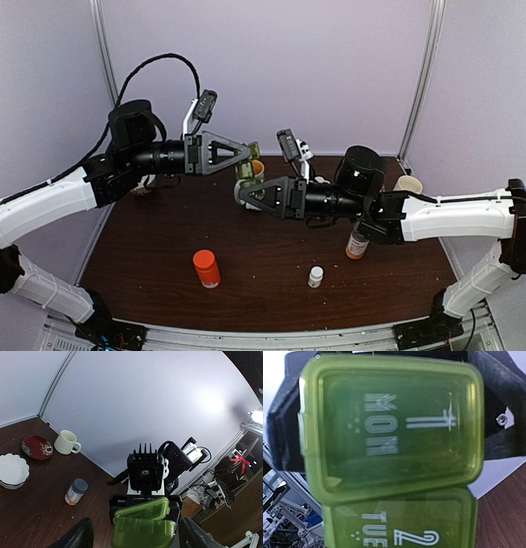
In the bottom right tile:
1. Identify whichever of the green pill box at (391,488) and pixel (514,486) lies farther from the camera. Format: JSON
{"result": "pixel (514,486)"}
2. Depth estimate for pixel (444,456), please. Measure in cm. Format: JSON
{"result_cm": 6.0}
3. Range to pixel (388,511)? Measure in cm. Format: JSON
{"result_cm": 6.2}
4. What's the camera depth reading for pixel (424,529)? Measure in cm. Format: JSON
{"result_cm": 6.4}
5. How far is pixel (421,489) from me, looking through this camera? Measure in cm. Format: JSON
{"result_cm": 6.1}
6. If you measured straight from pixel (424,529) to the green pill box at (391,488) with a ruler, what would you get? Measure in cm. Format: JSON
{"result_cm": 1.6}
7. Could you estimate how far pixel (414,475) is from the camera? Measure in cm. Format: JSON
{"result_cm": 6.0}
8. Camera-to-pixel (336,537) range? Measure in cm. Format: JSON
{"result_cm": 6.4}
